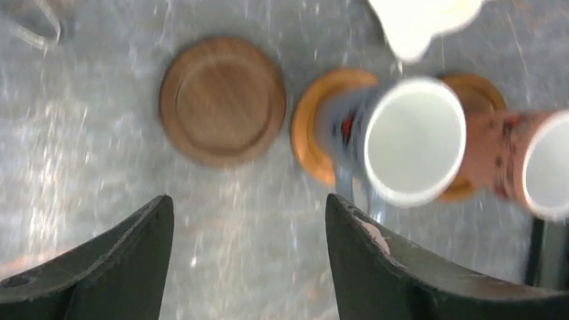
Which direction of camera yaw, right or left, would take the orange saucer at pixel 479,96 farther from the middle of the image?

left

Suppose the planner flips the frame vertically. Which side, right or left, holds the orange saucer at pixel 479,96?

right

